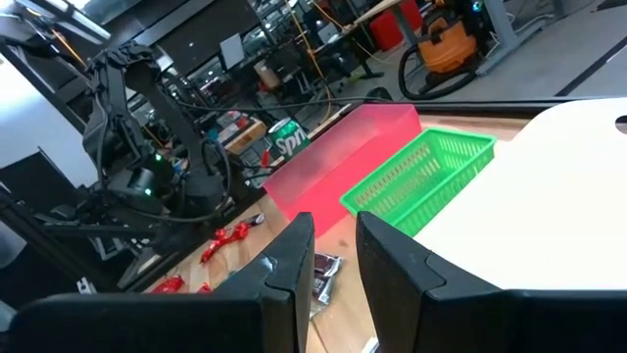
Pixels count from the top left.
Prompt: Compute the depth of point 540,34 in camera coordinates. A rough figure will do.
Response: Roughly 260 centimeters.

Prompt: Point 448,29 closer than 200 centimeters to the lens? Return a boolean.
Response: False

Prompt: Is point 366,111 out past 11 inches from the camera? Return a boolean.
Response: True

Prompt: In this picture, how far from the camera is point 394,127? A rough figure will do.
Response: Estimated at 47 centimeters.

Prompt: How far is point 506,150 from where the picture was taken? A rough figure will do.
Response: The camera is 25 centimeters from point 506,150.

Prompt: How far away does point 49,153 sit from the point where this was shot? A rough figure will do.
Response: 308 centimeters.

